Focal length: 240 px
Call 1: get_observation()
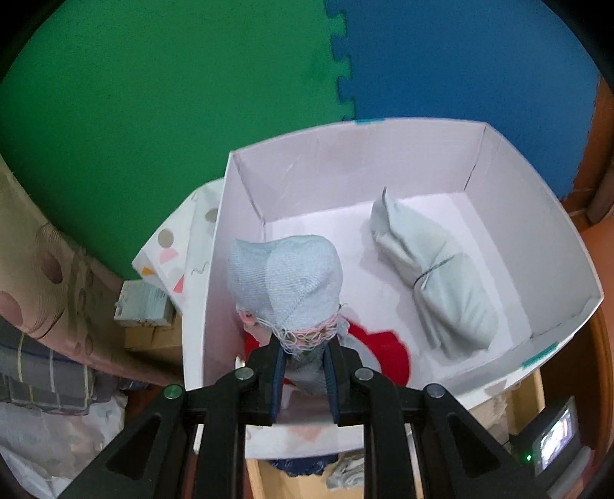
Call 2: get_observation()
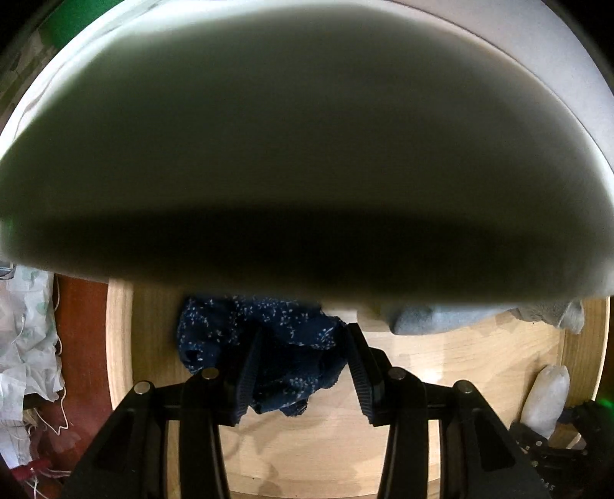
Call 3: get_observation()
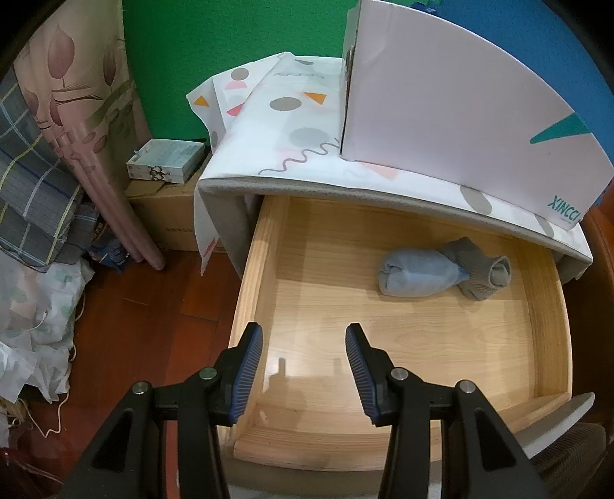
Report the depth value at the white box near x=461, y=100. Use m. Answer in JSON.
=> {"answer_m": 0.090}
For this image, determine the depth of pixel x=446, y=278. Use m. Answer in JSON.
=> {"answer_m": 0.215}
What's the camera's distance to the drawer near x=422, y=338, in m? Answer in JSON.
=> {"answer_m": 0.230}
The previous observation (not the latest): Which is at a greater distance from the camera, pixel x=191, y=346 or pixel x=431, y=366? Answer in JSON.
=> {"answer": "pixel x=431, y=366"}
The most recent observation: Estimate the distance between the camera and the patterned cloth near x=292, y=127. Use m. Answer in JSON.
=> {"answer_m": 0.172}
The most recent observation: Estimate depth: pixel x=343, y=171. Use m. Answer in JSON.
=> {"answer_m": 0.145}
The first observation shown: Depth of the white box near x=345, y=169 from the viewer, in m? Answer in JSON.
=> {"answer_m": 0.227}
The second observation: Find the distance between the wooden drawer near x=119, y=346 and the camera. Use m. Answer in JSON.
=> {"answer_m": 0.079}
